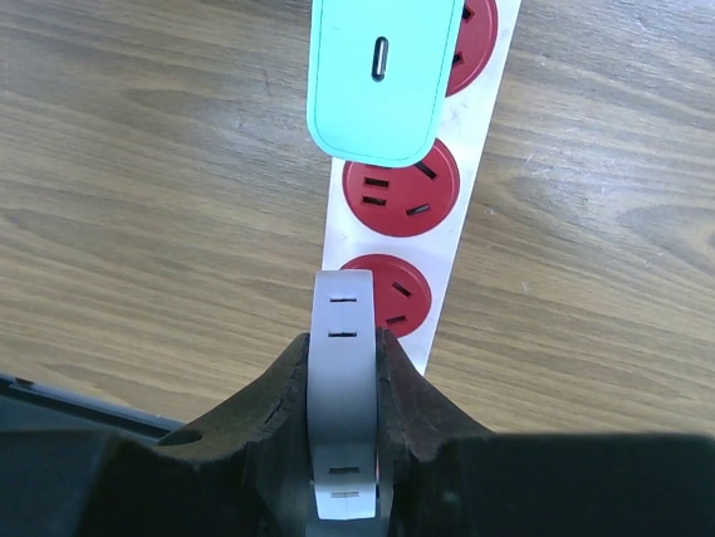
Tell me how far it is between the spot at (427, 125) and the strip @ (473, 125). about 51 millimetres
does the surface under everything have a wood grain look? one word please yes
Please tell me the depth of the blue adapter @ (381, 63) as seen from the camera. about 98 millimetres
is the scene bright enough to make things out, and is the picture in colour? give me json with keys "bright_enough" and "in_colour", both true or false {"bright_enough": true, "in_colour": true}
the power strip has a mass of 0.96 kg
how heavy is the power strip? the power strip is 0.96 kg.
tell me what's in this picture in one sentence a dark gripper is holding a pale slotted block over a white power strip with round red sockets, with a turquoise adapter on the strip and a wood-grain surface underneath.
